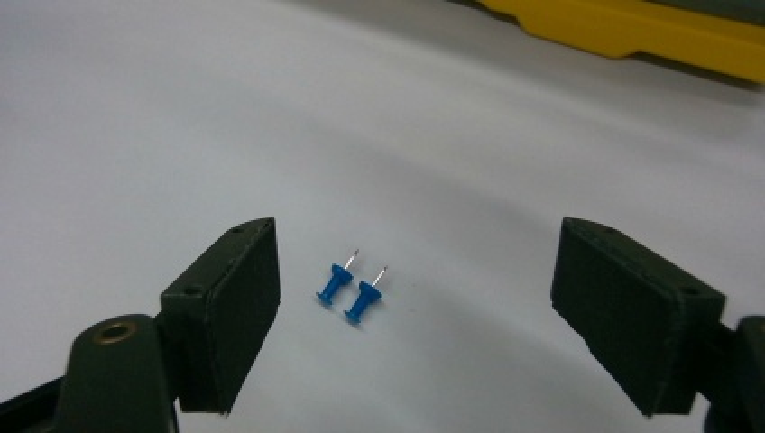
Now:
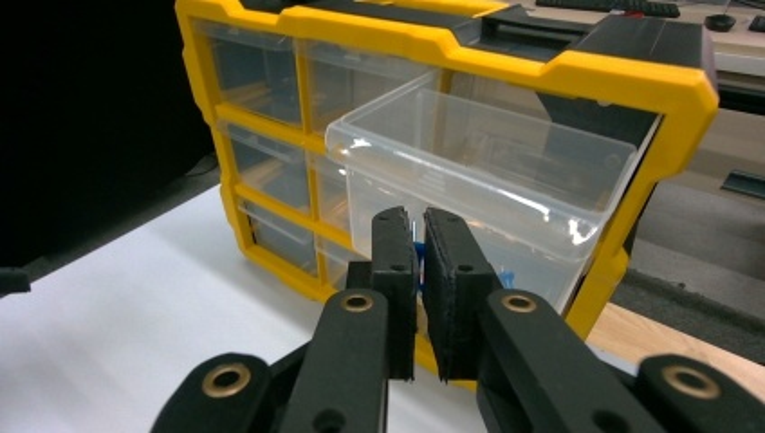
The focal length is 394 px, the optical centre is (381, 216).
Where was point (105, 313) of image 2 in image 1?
out of view
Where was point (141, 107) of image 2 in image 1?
out of view
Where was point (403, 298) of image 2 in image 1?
on the gripper
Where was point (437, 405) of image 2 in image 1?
[588, 85]
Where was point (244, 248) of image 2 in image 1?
out of view
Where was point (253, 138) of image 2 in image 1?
out of view
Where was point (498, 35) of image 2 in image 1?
out of view
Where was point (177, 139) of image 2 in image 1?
out of view
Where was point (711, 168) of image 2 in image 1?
out of view
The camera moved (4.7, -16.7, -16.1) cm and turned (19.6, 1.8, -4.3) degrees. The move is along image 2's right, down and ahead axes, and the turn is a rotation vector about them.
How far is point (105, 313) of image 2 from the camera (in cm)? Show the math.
Match in image 1: out of view, so can't triangulate
Estimated depth ~ 45.0 cm
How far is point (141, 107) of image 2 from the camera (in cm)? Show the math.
Match in image 1: out of view, so can't triangulate
Estimated depth ~ 129.3 cm
